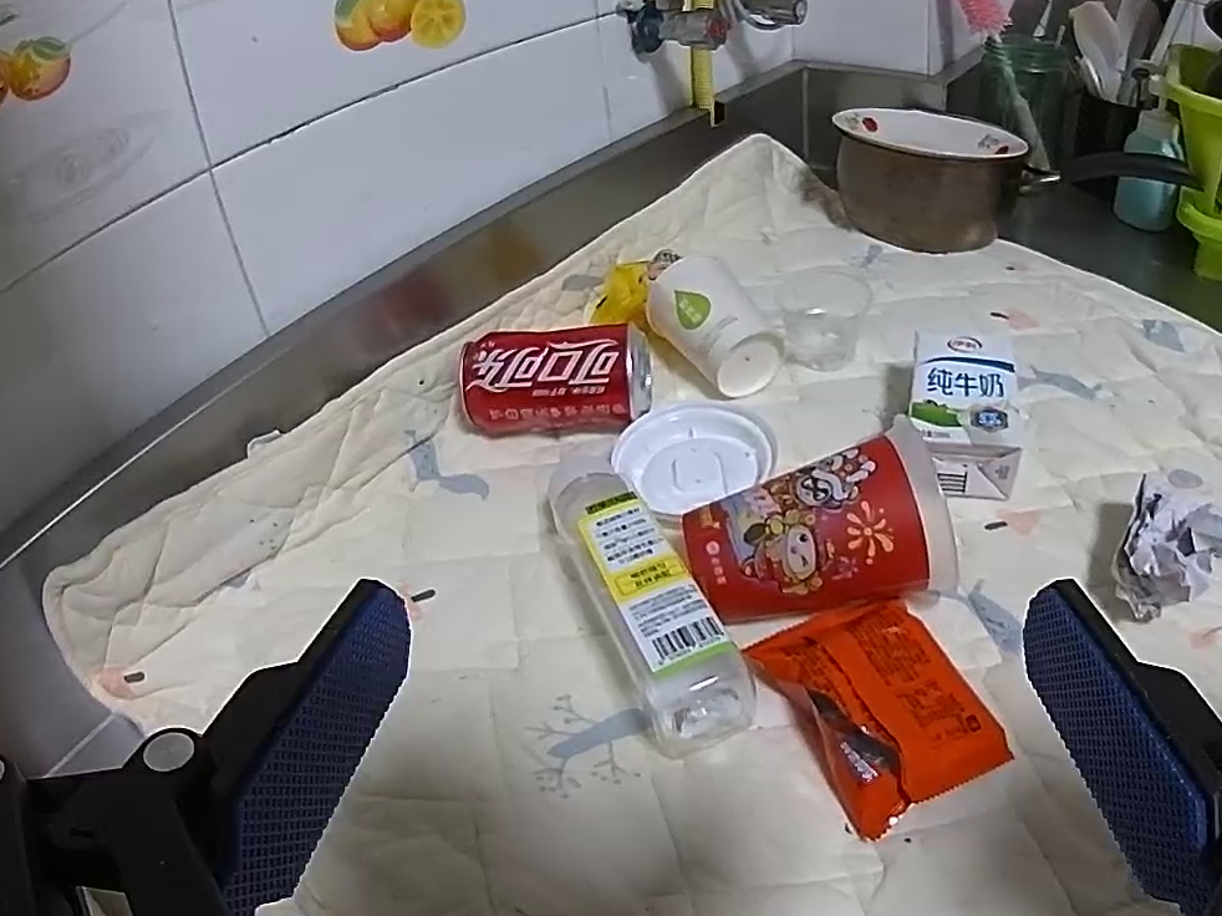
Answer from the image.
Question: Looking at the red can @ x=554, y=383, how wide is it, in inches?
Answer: ~2.5 in.

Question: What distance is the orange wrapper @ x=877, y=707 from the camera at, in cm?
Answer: ~28.7 cm.

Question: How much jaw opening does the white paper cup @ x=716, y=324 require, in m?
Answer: ~0.058 m.

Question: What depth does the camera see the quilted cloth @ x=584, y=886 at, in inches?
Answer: ~9.8 in.

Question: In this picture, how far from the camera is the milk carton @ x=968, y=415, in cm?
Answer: ~41.1 cm.

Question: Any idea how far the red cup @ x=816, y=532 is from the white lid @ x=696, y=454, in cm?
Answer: ~14.3 cm.

